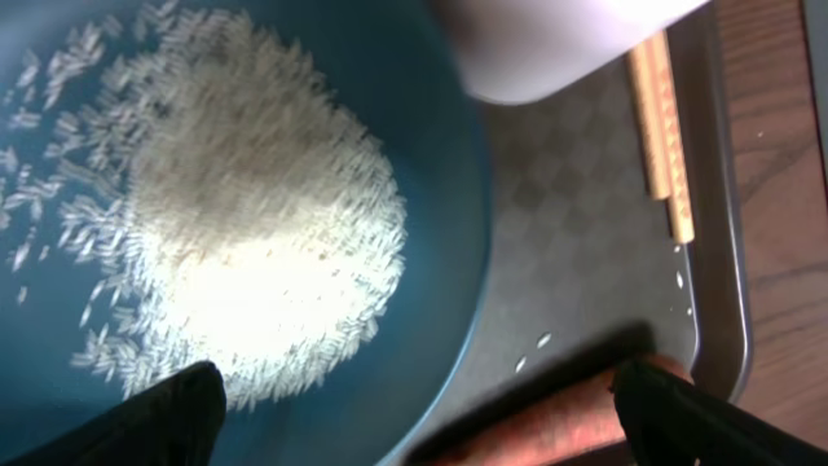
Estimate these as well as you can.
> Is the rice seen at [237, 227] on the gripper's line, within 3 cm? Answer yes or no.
no
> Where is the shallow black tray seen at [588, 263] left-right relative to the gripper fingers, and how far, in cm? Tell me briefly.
It's 7.4 cm to the right.
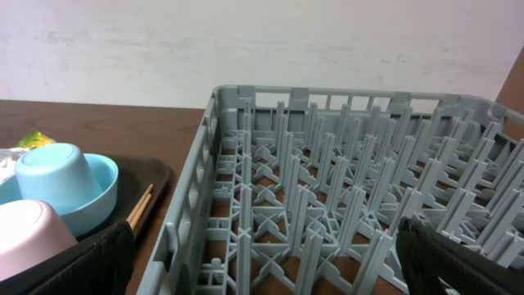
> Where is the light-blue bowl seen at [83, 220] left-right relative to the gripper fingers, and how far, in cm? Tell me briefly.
It's 18.8 cm to the left.
